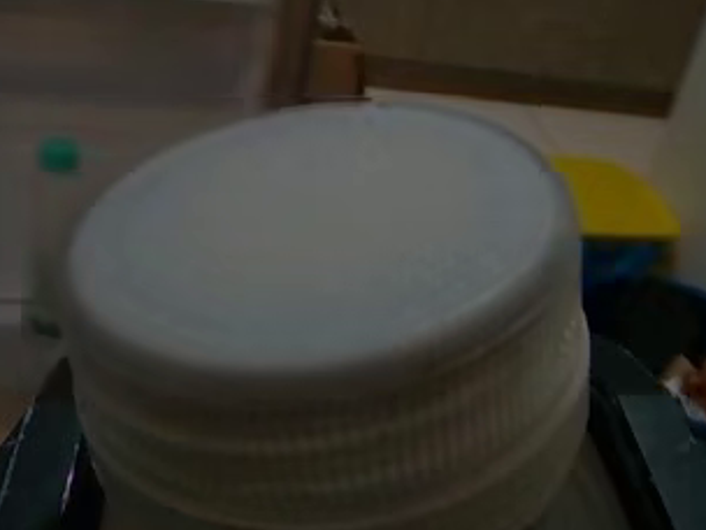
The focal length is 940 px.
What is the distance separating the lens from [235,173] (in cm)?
7.3

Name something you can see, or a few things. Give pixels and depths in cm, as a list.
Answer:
- bottle (337, 421): 5.8 cm

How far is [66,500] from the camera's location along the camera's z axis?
70 mm

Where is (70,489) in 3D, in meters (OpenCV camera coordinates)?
(-0.022, 0.017, 0.071)

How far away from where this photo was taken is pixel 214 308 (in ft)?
0.199

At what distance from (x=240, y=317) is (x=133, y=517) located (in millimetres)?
18

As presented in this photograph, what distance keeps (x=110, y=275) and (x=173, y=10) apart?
1.592ft

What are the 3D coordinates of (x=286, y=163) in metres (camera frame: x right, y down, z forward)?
(-0.005, -0.008, 0.074)

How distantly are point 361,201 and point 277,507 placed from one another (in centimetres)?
2.3

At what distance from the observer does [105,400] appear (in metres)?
0.062

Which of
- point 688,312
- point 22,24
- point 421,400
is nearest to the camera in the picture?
point 421,400

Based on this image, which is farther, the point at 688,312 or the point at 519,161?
the point at 688,312

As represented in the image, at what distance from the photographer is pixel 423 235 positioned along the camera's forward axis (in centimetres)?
6.6

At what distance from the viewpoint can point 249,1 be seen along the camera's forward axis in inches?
20.74

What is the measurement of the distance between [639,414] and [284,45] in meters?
0.498

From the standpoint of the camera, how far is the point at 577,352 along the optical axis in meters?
0.070

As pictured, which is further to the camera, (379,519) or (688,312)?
(688,312)

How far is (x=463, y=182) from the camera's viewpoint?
0.233ft
